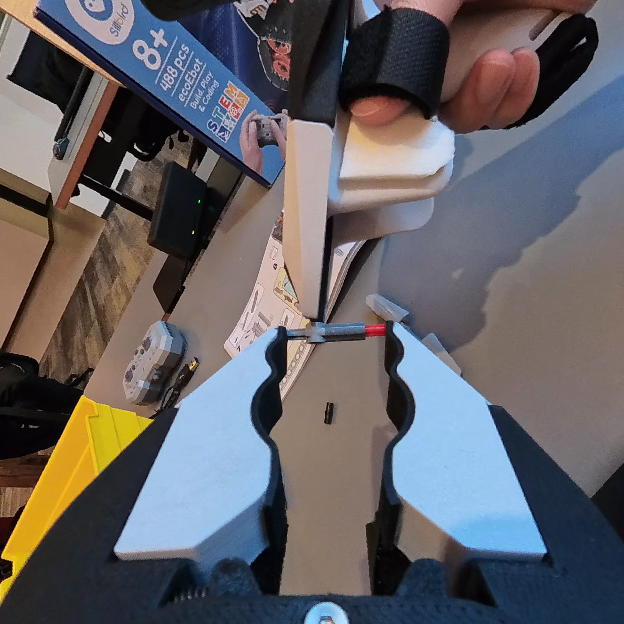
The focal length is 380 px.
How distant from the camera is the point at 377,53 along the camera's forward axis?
0.13 metres

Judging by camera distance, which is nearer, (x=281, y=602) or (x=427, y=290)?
(x=281, y=602)

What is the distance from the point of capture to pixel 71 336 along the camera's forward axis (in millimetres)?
4006

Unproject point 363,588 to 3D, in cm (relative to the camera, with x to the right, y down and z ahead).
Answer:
(3.2, 17.2, 20.9)

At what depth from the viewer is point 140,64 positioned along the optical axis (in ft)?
1.20

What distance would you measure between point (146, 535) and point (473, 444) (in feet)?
0.22

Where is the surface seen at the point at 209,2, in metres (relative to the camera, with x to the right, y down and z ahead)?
(-0.045, -0.138, 0.200)

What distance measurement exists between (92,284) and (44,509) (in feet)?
13.60

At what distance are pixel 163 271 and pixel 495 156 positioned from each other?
516 millimetres

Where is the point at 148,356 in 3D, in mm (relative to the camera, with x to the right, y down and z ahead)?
(-195, 61, 472)

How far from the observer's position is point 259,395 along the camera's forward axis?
97 millimetres

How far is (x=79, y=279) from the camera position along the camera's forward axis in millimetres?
4543

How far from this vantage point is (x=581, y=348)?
179mm

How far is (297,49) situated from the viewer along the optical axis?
130 millimetres

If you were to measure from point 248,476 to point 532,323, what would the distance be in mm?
187

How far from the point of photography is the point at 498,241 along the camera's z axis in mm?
235

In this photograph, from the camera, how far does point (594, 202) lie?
203 mm

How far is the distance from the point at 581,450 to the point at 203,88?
16.48 inches

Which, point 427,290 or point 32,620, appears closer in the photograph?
point 32,620

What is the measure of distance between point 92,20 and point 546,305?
0.39 metres
